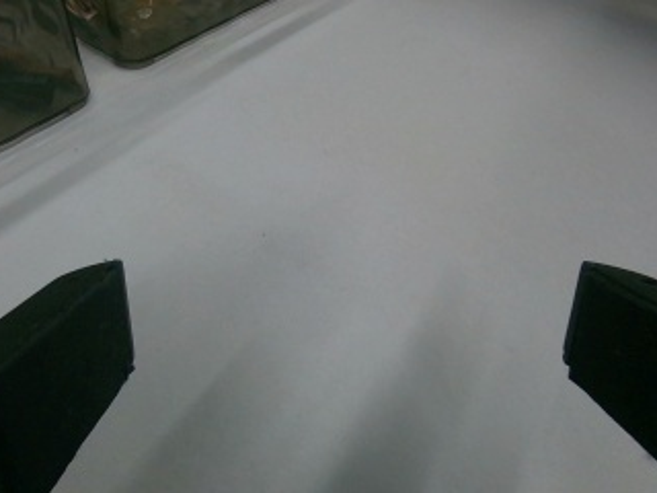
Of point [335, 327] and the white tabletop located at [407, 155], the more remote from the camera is the white tabletop located at [407, 155].
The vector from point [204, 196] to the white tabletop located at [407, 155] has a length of 9.0 cm.
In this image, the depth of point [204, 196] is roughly 16.3 cm.
